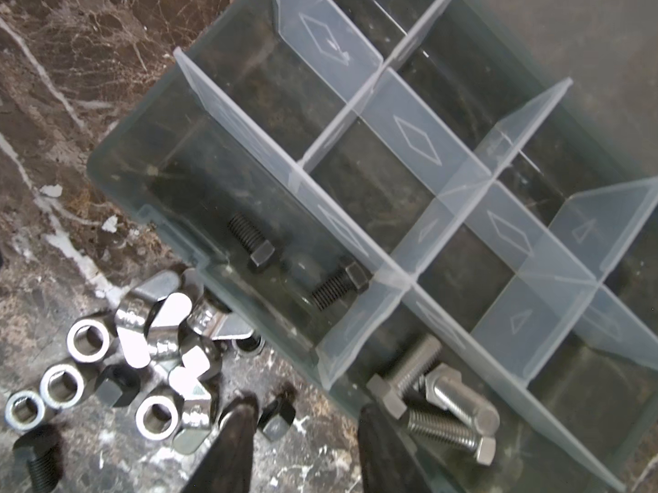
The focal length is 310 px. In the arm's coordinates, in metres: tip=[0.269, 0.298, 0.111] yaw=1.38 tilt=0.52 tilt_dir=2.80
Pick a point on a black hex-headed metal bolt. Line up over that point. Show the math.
Black hex-headed metal bolt: at (350, 278)
Going straight down, the gripper lands at: (293, 367)
Offset right in the picture ≈ 0.034 m
Offset up in the picture ≈ 0.039 m
Picture right, in the arm's axes = (cos(yaw), sin(yaw)) = (cos(1.38), sin(1.38)) = (0.190, 0.982)
Picture up, in the arm's axes = (-sin(yaw), cos(yaw)) = (-0.982, 0.190)
Move = offset right * picture right + offset up * picture up = 0.034 * (0.190, 0.982) + 0.039 * (-0.982, 0.190) = (-0.032, 0.041) m
Target = tip + move = (0.269, 0.298) + (-0.032, 0.041) = (0.237, 0.339) m
Distance to move = sqrt((-0.032)^2 + 0.041^2) = 0.052 m
Already lined up (within 0.02 m)? 0.052 >= 0.02, so no
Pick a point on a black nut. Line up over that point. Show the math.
Black nut: at (116, 392)
Going straight down, the gripper lands at: (293, 367)
Offset right in the picture ≈ -0.095 m
Offset up in the picture ≈ -0.018 m
Picture right, in the arm's axes = (cos(yaw), sin(yaw)) = (cos(1.38), sin(1.38)) = (0.190, 0.982)
Picture up, in the arm's axes = (-sin(yaw), cos(yaw)) = (-0.982, 0.190)
Move = offset right * picture right + offset up * picture up = -0.095 * (0.190, 0.982) + (-0.018) * (-0.982, 0.190) = (0.000, -0.097) m
Target = tip + move = (0.269, 0.298) + (0.000, -0.097) = (0.269, 0.201) m
Distance to move = sqrt(0.000^2 + (-0.097)^2) = 0.097 m
Already lined up (within 0.02 m)? 0.097 >= 0.02, so no
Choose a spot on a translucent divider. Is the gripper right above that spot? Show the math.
Translucent divider: at (612, 329)
Going straight down, the gripper lands at: (293, 367)
Offset right in the picture ≈ 0.180 m
Offset up in the picture ≈ 0.011 m
Picture right, in the arm's axes = (cos(yaw), sin(yaw)) = (cos(1.38), sin(1.38)) = (0.190, 0.982)
Picture up, in the arm's axes = (-sin(yaw), cos(yaw)) = (-0.982, 0.190)
Move = offset right * picture right + offset up * picture up = 0.180 * (0.190, 0.982) + 0.011 * (-0.982, 0.190) = (0.023, 0.179) m
Target = tip + move = (0.269, 0.298) + (0.023, 0.179) = (0.292, 0.477) m
Distance to move = sqrt(0.023^2 + 0.179^2) = 0.180 m
Lined up (within 0.02 m)? 0.180 >= 0.02, so no
